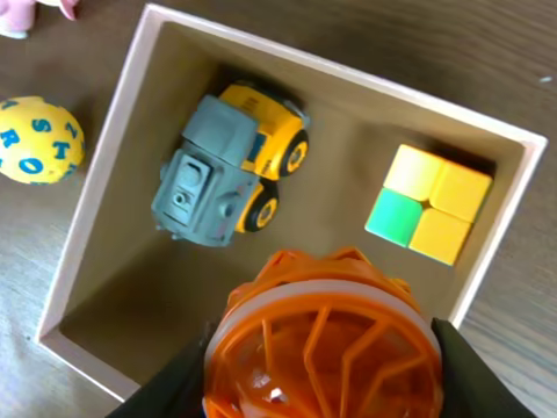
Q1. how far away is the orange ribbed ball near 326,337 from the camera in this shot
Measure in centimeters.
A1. 7.8 centimeters

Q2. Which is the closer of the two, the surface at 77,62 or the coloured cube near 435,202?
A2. the coloured cube near 435,202

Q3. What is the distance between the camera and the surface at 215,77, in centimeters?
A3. 25.0 centimeters

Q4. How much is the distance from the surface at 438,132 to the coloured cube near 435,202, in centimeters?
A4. 3.7 centimeters

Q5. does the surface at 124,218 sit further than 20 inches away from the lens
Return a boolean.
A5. false

